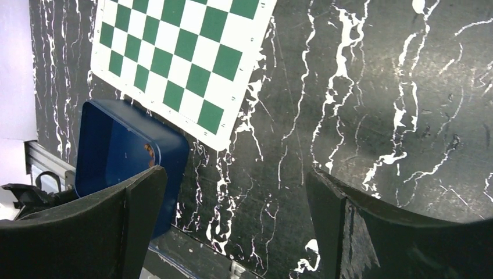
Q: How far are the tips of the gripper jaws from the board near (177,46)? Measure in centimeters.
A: 27 centimeters
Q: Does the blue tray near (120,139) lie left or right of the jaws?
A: left
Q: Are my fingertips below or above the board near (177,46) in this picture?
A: below
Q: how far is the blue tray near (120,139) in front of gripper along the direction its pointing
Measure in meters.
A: 0.21 meters
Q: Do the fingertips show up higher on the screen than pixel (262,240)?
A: yes
